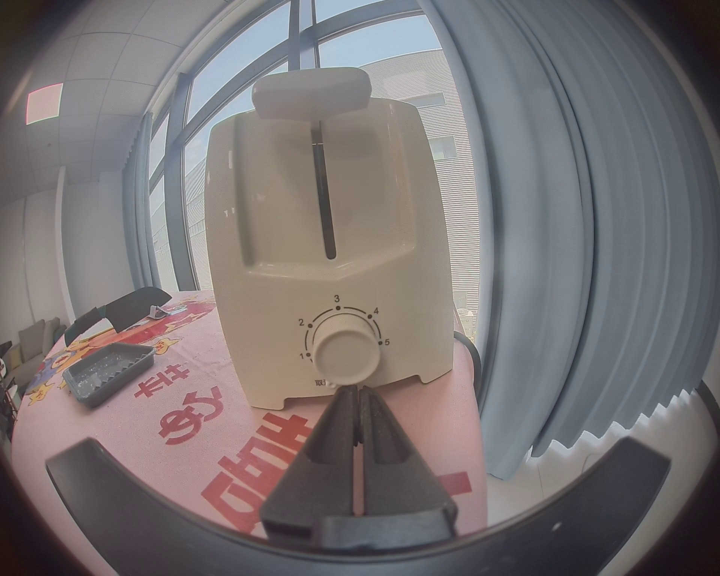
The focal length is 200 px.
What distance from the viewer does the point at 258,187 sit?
0.08 metres

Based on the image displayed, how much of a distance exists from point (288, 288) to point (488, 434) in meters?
0.81

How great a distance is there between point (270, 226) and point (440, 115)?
0.67 meters

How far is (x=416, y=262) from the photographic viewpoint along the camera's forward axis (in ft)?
0.30

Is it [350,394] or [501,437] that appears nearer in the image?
[350,394]

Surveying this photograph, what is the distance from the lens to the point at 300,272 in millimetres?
84

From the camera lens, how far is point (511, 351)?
423 millimetres

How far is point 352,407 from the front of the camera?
0.07 m

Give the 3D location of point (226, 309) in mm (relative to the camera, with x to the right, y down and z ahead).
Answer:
(-64, 11, 82)

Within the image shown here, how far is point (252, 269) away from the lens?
8.0cm

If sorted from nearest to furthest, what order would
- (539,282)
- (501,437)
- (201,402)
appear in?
1. (201,402)
2. (539,282)
3. (501,437)

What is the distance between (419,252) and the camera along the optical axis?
9.2 cm

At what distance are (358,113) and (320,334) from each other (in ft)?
0.36

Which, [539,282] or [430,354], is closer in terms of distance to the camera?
[430,354]

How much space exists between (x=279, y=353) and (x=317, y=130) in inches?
4.33

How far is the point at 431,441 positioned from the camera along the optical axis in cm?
7.1

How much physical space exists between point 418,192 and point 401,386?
11.0 cm

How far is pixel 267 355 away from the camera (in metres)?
0.09

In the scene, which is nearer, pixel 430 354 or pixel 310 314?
pixel 310 314

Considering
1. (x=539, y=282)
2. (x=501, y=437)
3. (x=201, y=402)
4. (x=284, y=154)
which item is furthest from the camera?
(x=501, y=437)

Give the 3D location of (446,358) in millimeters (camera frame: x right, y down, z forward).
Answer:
(53, 45, 112)

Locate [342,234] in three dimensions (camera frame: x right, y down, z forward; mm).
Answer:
(-9, -24, 88)

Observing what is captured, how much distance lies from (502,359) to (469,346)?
1.492ft
